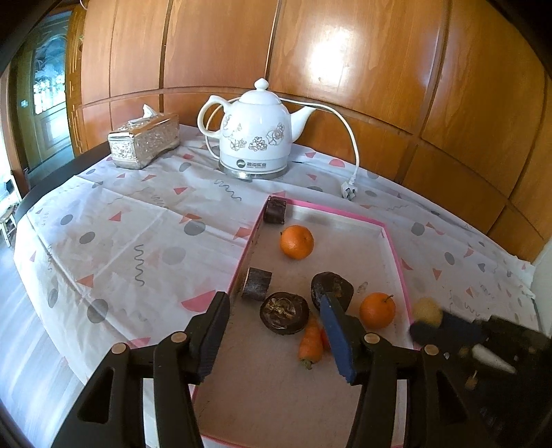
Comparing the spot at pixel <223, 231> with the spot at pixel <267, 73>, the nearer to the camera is the spot at pixel <223, 231>.
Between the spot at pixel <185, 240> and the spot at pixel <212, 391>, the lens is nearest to the spot at pixel <212, 391>.
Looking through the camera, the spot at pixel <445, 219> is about 43.5 cm away.
